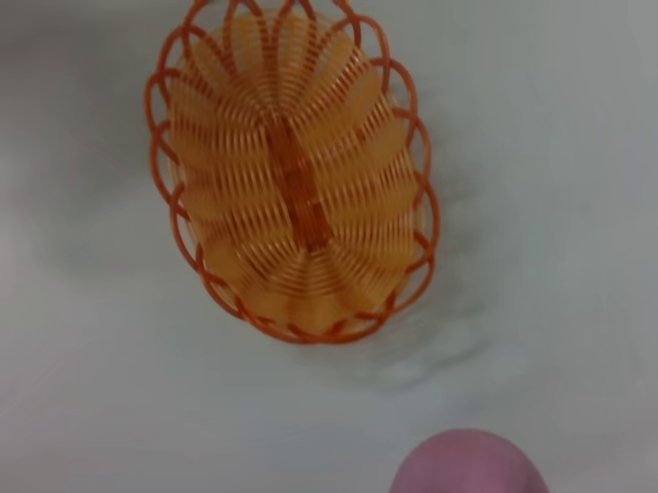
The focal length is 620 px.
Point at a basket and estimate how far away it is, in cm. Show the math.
Pixel: (300, 197)
Opposite edges: (155, 182), (431, 157)
Span in pixels = √((431 - 155)² + (182 - 157)²) = 277 px
Actual span ≈ 14.0 cm
Distance from the camera = focal length · actual span / span in pixels = 620 · 14.0 / 277 = 31.3 cm
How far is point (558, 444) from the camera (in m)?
0.288
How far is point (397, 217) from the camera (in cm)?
29.4
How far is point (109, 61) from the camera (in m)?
0.340
